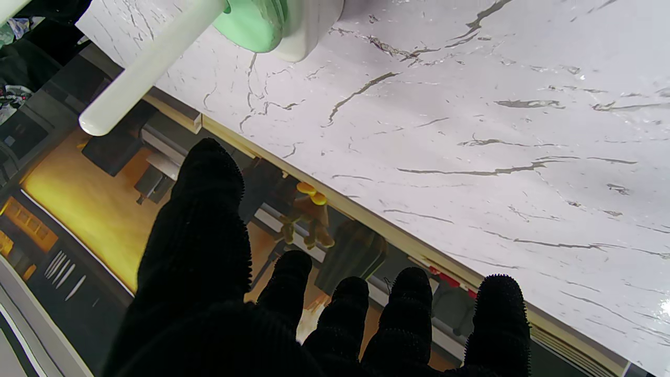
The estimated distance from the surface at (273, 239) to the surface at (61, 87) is 108.1 centimetres.
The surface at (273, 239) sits 73.5 centimetres from the camera.
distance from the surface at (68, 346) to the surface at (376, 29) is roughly 107.6 centimetres
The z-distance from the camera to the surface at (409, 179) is 26.9 centimetres.
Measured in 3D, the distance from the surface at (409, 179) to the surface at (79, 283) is 99.5 centimetres.
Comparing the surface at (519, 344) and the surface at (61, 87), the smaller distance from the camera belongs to the surface at (519, 344).
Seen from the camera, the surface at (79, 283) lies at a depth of 81.7 centimetres.
